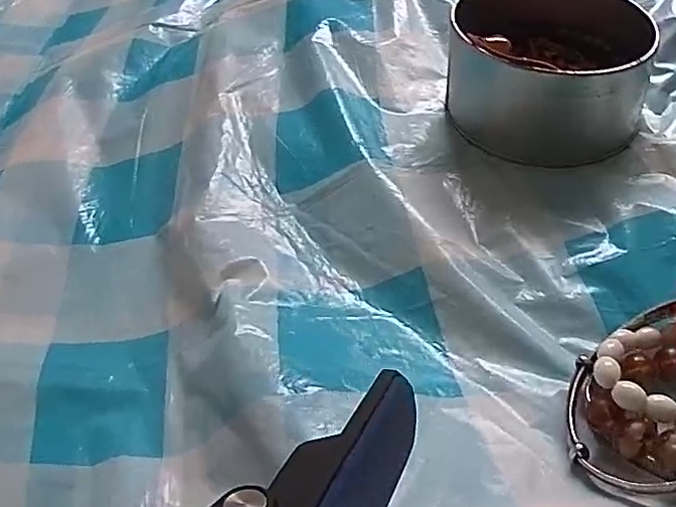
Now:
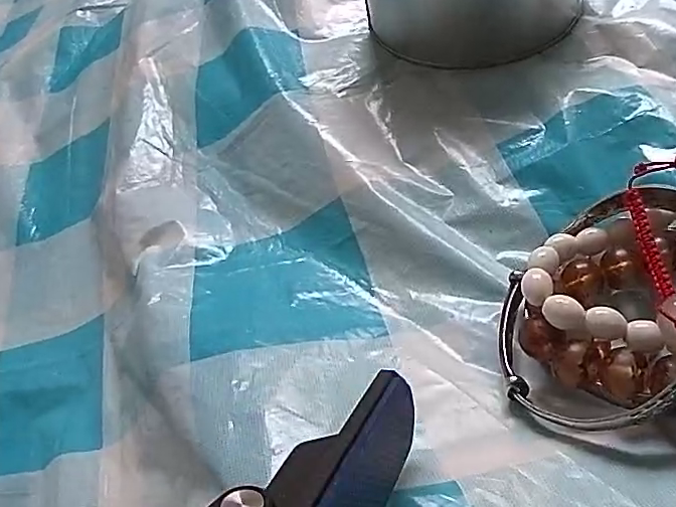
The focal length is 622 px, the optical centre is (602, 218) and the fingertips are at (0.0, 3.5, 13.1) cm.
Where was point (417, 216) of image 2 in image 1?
[492, 295]
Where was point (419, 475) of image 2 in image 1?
out of view
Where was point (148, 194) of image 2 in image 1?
[228, 228]
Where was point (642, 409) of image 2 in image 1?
out of view
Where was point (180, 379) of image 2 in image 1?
[271, 410]
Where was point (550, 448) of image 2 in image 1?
[609, 505]
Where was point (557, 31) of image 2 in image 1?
[618, 144]
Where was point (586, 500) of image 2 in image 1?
out of view
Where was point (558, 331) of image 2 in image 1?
[622, 411]
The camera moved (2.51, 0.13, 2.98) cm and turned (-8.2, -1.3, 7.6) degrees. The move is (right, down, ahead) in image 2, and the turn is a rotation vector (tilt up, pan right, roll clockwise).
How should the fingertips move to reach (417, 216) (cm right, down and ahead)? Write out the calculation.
Match in image 1: (492, 295)
Lens distortion: small
With the camera's turn undone = (492, 295) rotated by (8.2, 1.3, -7.6) degrees = (513, 218)
Parallax in x = 513 − 417 = 96 px
Pixels from centre = 513 − 602 = -89 px
Depth = (focal length × move right − pixels from centre × move ahead) ÷ parallax = (622 × 2.51 − (-89) × 2.98) ÷ 96 = (1561.22 − (-265.22)) ÷ 96 = 1826.44 ÷ 96 = 19.0 cm
Right of the camera ≈ -5.8 cm
Down from the camera ≈ -0.1 cm
From the fingertips = (right, down, depth) − fingertips = (-5.8, -0.1, 19.0) − (0.0, 3.5, 13.1) = (-5.8, -3.6, 5.9) cm
If I closed now, would that point be between the fingertips? no
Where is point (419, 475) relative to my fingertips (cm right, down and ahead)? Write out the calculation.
Match in image 1: out of view, so can't triangulate
Depth ≈ 11.3 cm
Right of the camera ≈ -3.7 cm
Down from the camera ≈ 5.1 cm
From the fingertips = (right, down, depth) − fingertips = (-3.7, 5.1, 11.3) − (0.0, 3.5, 13.1) = (-3.7, 1.6, -1.8) cm
If I closed now, would that point be between the fingertips? maybe
